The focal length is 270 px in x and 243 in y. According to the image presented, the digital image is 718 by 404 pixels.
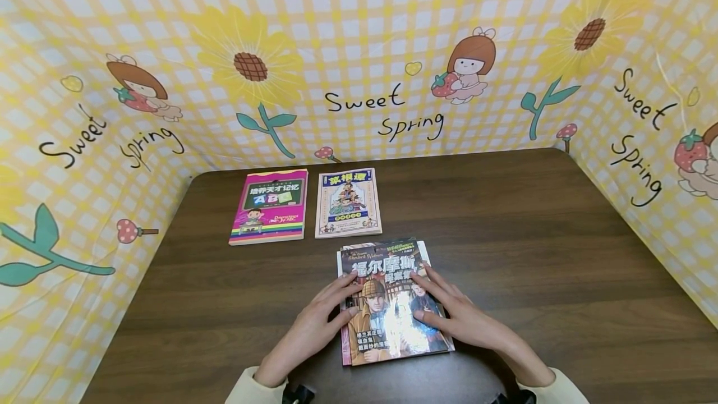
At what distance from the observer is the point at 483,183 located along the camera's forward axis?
673 mm

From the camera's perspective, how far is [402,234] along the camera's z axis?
58.4cm

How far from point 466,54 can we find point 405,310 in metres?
0.526

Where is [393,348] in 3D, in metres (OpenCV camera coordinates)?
(0.033, 0.239, 0.402)

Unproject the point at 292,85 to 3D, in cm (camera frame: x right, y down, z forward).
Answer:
(-14.7, -24.6, 51.7)

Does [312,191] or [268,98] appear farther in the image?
[312,191]

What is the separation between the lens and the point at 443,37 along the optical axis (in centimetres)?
47.4

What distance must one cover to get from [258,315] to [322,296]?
0.150 metres

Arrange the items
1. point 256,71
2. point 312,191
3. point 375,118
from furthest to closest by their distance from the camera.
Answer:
point 312,191 → point 375,118 → point 256,71

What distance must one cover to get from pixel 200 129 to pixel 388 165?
1.473 ft

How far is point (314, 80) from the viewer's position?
50.4 cm

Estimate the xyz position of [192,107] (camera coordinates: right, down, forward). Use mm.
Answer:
(-355, -210, 547)

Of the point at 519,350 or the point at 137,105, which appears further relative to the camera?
the point at 137,105

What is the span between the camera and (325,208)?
0.637 meters

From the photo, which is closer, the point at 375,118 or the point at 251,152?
the point at 375,118

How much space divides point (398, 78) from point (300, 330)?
0.506 metres

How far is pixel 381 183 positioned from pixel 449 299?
360mm

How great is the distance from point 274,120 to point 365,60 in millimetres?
249

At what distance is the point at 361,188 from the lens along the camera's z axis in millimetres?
658

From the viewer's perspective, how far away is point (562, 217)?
59.3 cm

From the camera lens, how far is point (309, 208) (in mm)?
641

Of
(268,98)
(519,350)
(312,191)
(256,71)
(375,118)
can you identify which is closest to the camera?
(519,350)

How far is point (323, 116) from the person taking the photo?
0.584 m
